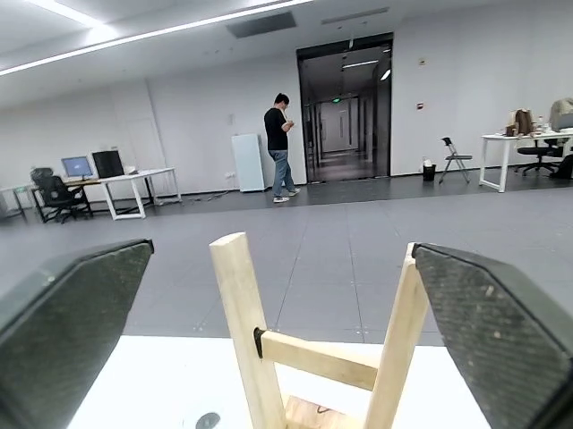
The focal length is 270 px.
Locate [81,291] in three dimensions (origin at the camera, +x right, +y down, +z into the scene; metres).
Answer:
(-0.051, 0.016, 0.069)

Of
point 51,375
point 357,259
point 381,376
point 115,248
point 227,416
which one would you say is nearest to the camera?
point 51,375

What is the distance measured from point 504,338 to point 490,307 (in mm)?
11

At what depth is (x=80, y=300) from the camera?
0.227 feet

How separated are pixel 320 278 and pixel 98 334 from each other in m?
1.777

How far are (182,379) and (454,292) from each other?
1.345ft

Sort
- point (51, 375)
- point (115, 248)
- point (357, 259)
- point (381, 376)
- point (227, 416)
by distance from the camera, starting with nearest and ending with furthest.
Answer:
point (51, 375) → point (115, 248) → point (381, 376) → point (227, 416) → point (357, 259)

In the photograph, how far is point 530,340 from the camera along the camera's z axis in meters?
0.073

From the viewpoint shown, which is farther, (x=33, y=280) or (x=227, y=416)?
(x=227, y=416)

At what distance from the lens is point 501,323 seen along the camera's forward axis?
7.6cm

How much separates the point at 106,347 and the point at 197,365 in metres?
0.370

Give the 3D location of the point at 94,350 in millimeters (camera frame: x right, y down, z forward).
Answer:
(-53, 34, 76)

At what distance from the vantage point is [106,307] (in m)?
0.079

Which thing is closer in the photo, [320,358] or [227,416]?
[320,358]

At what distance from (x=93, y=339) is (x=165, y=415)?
34.4 cm

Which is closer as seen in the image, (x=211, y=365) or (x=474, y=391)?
(x=474, y=391)

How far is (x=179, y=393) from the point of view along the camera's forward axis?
14.36 inches

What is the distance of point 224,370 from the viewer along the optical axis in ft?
1.284

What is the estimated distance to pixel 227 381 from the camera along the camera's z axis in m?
0.374

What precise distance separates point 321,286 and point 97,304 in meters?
1.685

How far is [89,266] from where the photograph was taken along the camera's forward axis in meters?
0.070

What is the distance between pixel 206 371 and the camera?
0.393 meters

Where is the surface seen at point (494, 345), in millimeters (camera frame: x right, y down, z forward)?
(61, 33, 79)
